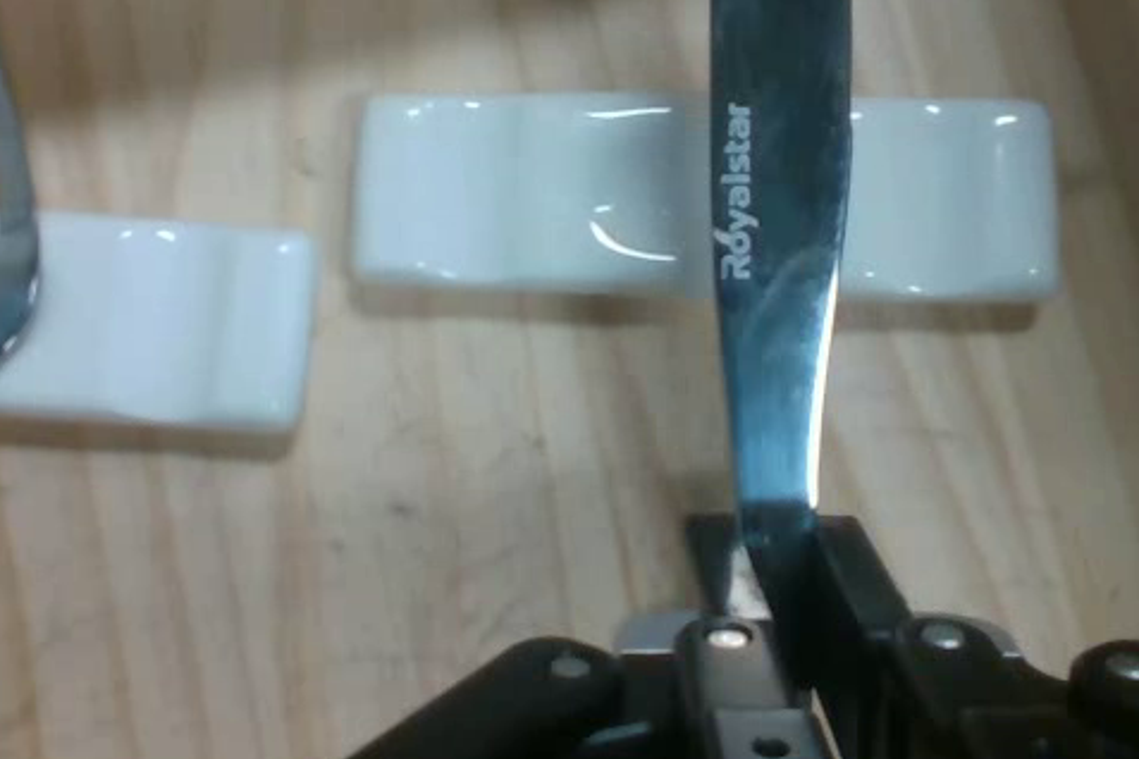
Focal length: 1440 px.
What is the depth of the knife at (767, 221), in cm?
17.5
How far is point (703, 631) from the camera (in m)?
0.14
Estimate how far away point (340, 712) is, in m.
0.24
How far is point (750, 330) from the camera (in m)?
0.18
